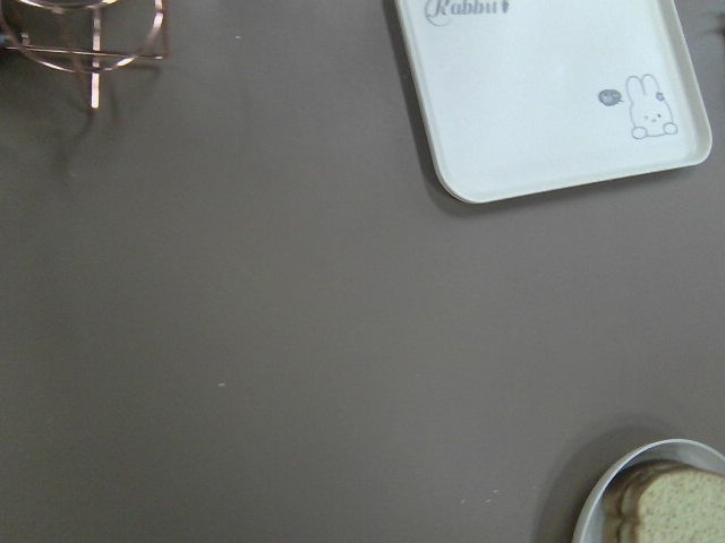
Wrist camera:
Q: Depth estimate for the surface at column 537, row 524, please.
A: 409 mm.
Q: I'm trying to figure out if the surface at column 199, row 182 or the surface at column 27, row 413 is closer to the camera. Which?
A: The surface at column 27, row 413.
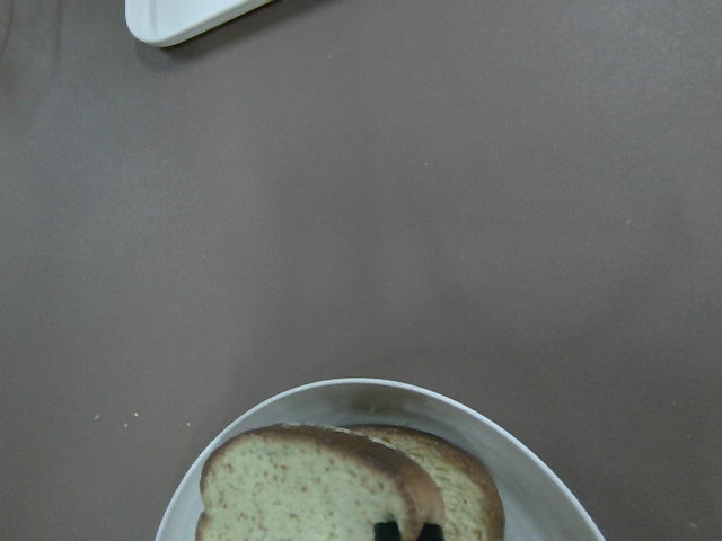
Q: Depth estimate for the surface at column 631, row 121, please.
A: 222 mm.
Q: I'm trying to figure out if the surface at column 464, row 267 or the surface at column 564, row 493 is closer to the camera. Which?
A: The surface at column 564, row 493.
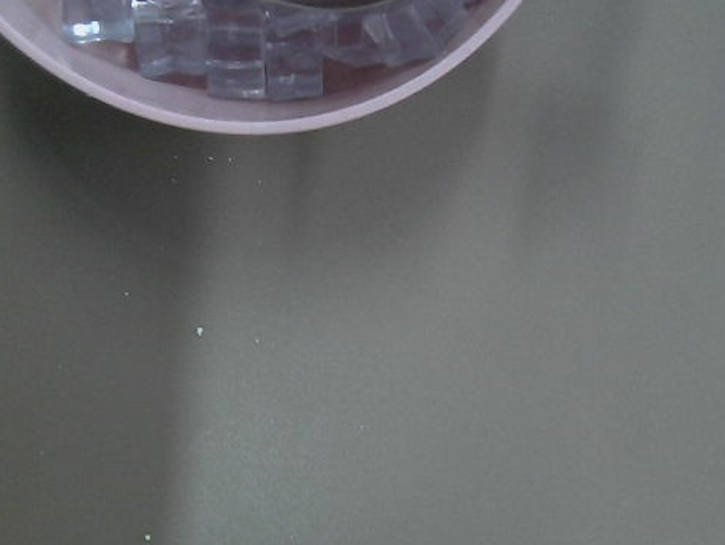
Q: Depth estimate for the surface at column 389, row 94, please.
A: 208 mm.
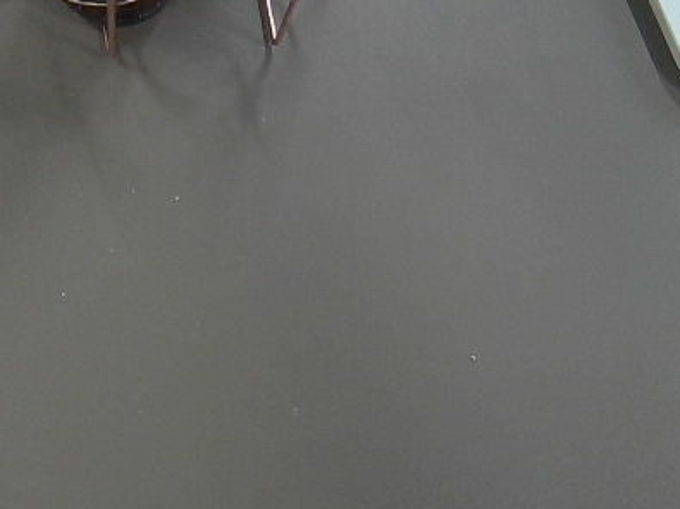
Q: Depth estimate for the surface at column 348, row 336, please.
A: 417 mm.
